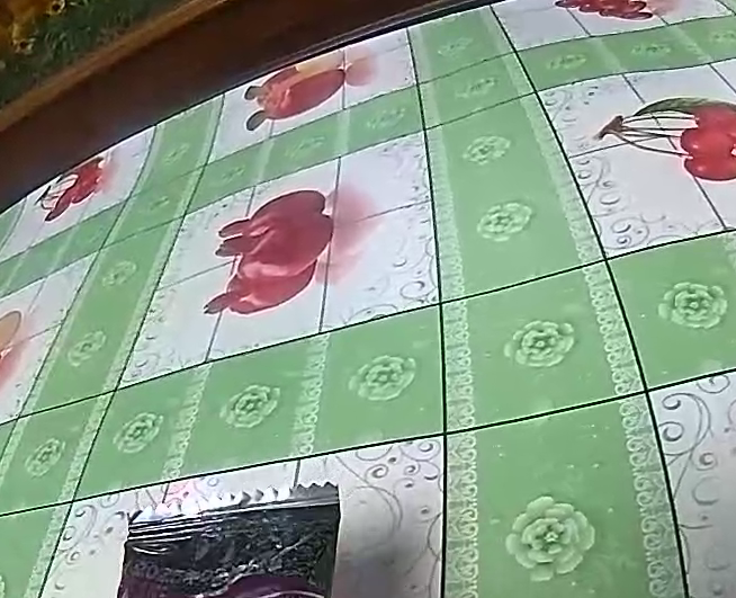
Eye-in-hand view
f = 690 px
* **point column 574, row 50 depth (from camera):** 35.8 centimetres
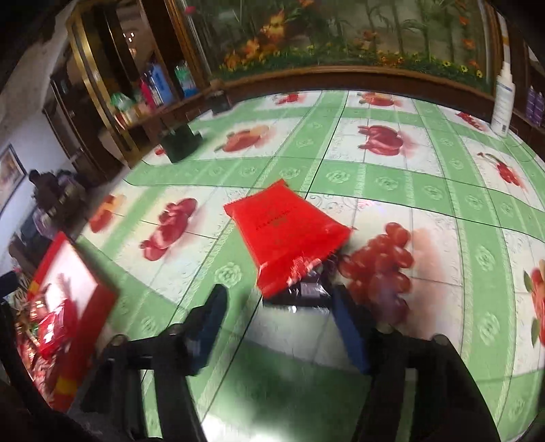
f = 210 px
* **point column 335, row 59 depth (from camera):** 78.0 centimetres
